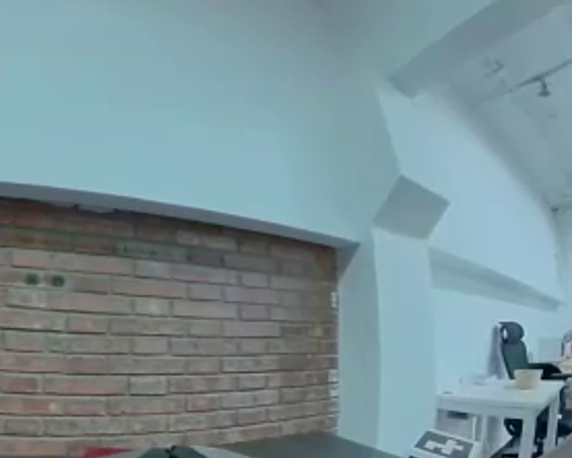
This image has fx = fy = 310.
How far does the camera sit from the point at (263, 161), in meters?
1.128 m

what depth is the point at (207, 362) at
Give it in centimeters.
91.8 cm

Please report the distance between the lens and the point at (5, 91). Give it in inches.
25.6 in

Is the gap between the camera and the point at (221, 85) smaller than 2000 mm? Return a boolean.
True

